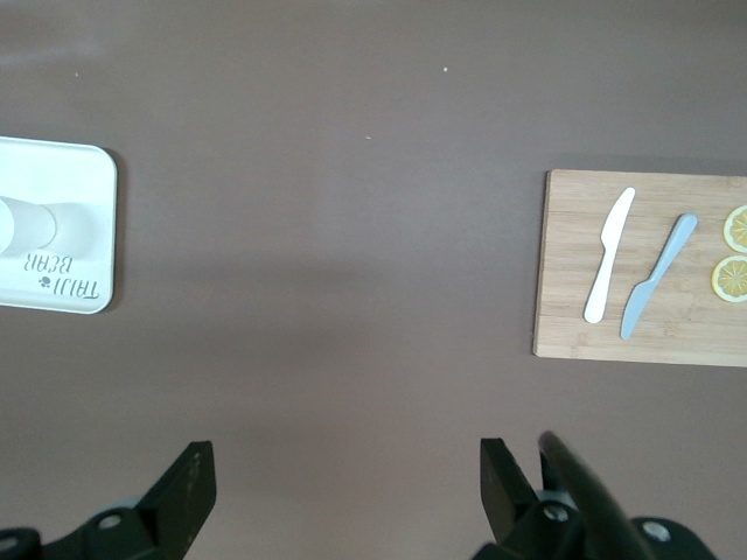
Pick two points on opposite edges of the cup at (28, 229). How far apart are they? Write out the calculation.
Actual span ≈ 6.0 cm
Endpoints: (28, 202), (28, 251)
Span in pixels = 251 - 202 = 49 px
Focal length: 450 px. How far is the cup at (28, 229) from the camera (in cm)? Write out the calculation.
Distance from the camera = focal length · actual span / span in pixels = 450 · 6.0 / 49 = 55.1 cm
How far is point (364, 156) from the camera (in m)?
0.574
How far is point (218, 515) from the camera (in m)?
0.632
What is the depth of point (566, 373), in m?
0.595
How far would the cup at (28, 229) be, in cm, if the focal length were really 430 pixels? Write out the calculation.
Distance from the camera = focal length · actual span / span in pixels = 430 · 6.0 / 49 = 52.7 cm
